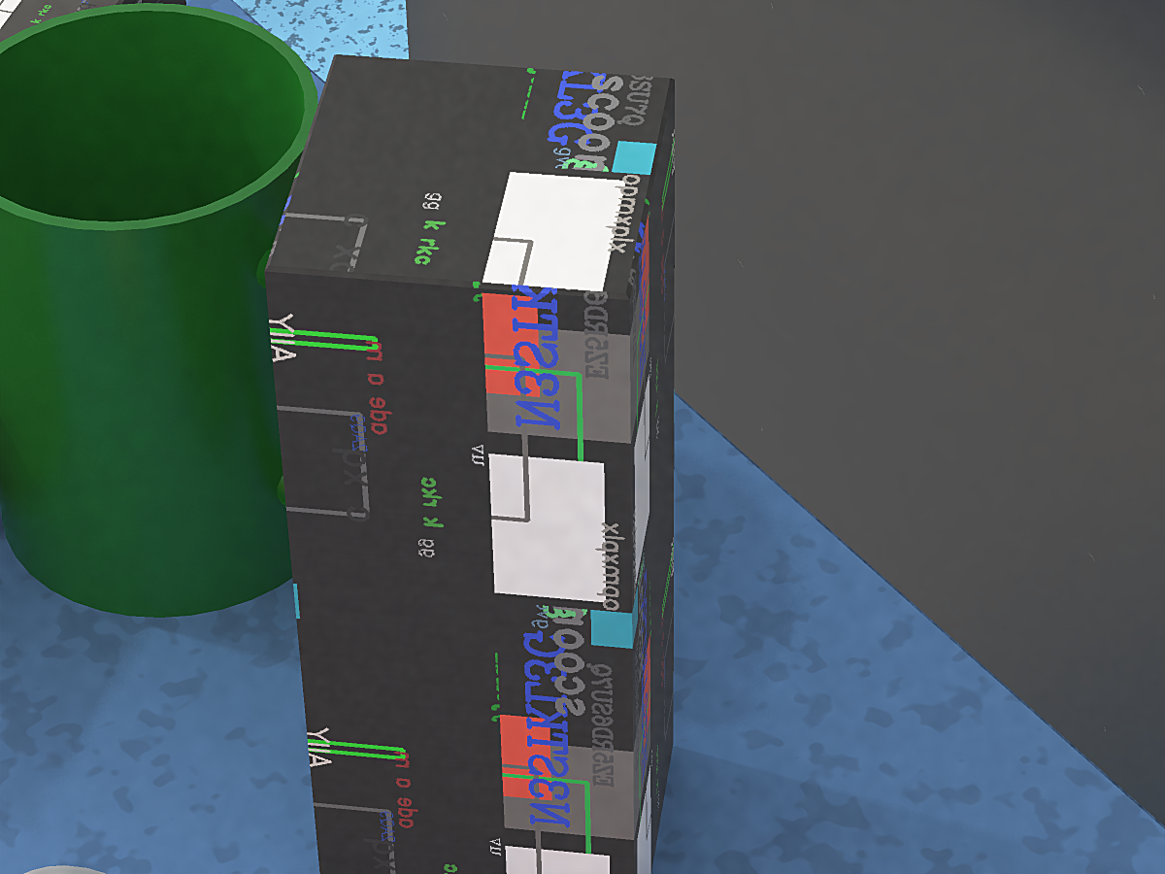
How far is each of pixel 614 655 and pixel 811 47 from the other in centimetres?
33.2

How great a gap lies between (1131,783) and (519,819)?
31.9cm

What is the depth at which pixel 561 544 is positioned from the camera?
0.704m

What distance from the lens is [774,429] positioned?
3.669 ft

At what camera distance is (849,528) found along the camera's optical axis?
3.623ft

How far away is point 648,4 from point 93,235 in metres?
0.323

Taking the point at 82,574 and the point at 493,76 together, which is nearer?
the point at 493,76

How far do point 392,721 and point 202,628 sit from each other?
13.0 centimetres

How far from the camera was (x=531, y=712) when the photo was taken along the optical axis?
0.736 metres

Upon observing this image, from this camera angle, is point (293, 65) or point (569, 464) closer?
point (569, 464)

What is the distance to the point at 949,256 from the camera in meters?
0.998

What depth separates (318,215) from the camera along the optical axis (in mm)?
680

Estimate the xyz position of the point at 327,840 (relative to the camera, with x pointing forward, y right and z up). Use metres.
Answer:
(0.770, -0.053, -0.083)

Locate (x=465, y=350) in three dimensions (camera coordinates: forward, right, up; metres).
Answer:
(0.675, -0.021, 0.016)

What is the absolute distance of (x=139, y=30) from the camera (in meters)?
0.852

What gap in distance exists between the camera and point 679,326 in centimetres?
114.2

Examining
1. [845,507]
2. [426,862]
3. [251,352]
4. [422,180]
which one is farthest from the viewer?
[845,507]
